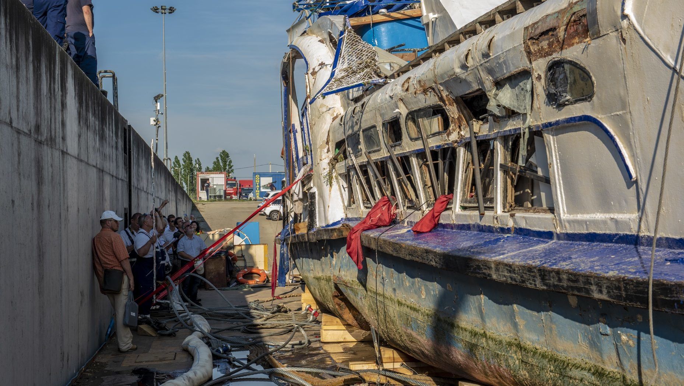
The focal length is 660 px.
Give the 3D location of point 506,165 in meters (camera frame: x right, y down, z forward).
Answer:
(1.19, -0.20, 4.75)

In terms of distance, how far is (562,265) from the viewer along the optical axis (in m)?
3.58

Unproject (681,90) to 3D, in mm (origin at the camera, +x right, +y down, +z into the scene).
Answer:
(1684, -507, 3254)

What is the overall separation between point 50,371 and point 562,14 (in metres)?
4.70

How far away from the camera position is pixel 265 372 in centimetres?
648

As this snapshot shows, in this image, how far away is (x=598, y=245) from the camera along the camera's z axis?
379 centimetres

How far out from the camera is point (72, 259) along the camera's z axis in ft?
20.9

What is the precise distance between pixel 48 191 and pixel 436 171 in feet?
11.3

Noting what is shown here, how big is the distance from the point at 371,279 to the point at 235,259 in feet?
35.7

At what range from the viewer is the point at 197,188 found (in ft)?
181

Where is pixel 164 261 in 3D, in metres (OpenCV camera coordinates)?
(-3.04, 1.17, 11.22)

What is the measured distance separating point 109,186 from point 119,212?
38.3 inches

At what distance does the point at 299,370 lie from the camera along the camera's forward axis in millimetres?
6355

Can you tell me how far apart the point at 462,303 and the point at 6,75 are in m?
3.60

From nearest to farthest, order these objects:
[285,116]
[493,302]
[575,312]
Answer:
[575,312] < [493,302] < [285,116]

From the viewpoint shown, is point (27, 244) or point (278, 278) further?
point (278, 278)

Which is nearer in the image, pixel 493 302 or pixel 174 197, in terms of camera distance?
pixel 493 302

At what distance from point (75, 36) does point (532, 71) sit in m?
6.87

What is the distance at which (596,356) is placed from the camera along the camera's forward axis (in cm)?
350

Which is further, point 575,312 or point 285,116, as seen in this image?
point 285,116

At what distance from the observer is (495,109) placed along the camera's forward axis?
15.4 feet

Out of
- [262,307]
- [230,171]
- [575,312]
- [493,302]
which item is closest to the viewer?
[575,312]

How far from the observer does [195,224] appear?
13055 mm
